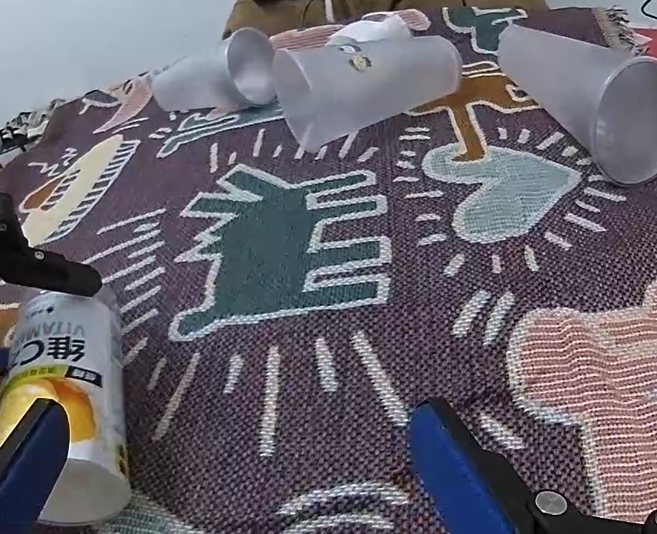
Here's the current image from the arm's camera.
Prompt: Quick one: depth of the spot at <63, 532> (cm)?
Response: 17 centimetres

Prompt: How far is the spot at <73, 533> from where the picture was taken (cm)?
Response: 17 centimetres

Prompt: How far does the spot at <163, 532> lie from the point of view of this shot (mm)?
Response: 173 millimetres

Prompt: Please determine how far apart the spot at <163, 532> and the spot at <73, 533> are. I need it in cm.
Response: 5 centimetres

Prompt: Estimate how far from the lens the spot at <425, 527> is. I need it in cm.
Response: 16 centimetres

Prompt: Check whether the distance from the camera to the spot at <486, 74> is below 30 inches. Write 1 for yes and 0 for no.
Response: 1

